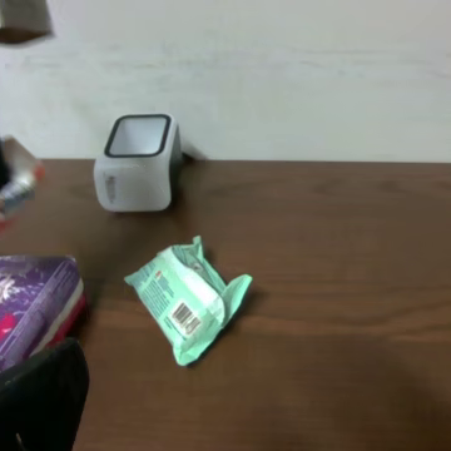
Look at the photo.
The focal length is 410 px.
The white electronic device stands 8.4 centimetres high.
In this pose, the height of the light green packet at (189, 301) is 4.1 centimetres.
